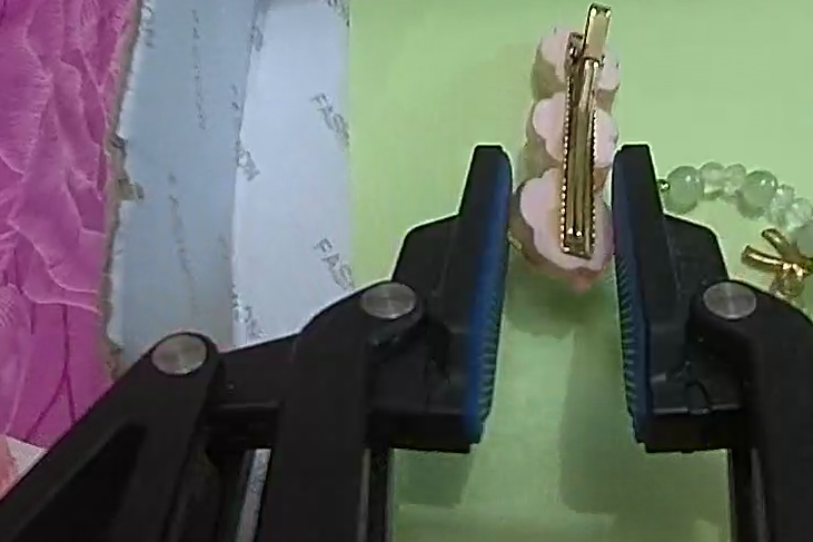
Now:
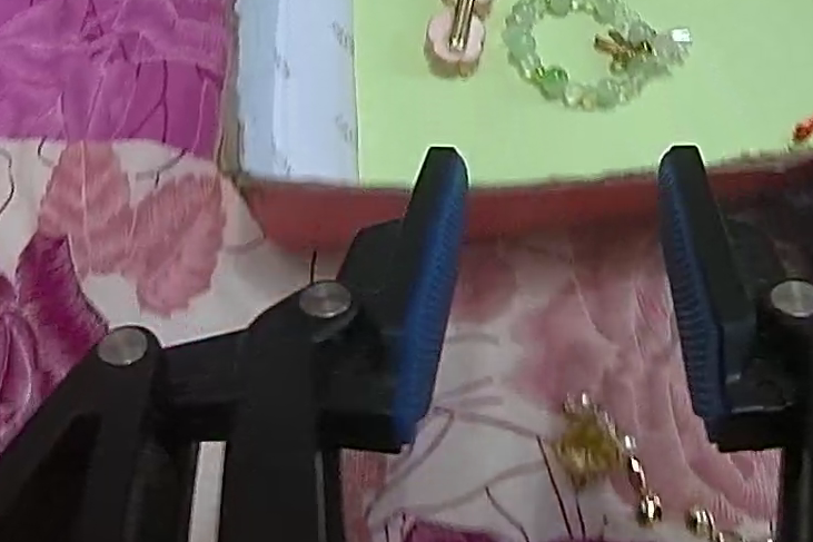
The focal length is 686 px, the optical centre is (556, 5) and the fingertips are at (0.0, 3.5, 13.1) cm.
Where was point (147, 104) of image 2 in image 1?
[45, 382]
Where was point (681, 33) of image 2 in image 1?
out of view
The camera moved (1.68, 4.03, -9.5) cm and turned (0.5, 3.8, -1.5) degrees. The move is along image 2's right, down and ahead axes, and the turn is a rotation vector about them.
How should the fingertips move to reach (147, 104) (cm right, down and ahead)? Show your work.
In image 1: (45, 382)
Lens distortion: too large to triangulate
Depth ≈ 17.8 cm
Right of the camera ≈ -12.3 cm
Down from the camera ≈ 3.0 cm
From the fingertips = (right, down, depth) − fingertips = (-12.3, 3.0, 17.8) − (0.0, 3.5, 13.1) = (-12.3, -0.5, 4.7) cm
If I closed now, would that point be between the fingertips? no
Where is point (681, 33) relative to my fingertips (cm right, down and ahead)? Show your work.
In image 1: out of view, so can't triangulate
Depth ≈ 22.5 cm
Right of the camera = (x − centre x) × depth / focal length = (681 − 556) × 22.5 / 686 = 4.1 cm
Down from the camera = (y − centre y) × depth / focal length = (33 − 5) × 22.5 / 686 = 0.9 cm
From the fingertips = (right, down, depth) − fingertips = (4.1, 0.9, 22.5) − (0.0, 3.5, 13.1) = (4.1, -2.6, 9.4) cm
If I closed now, would that point be between the fingertips? no
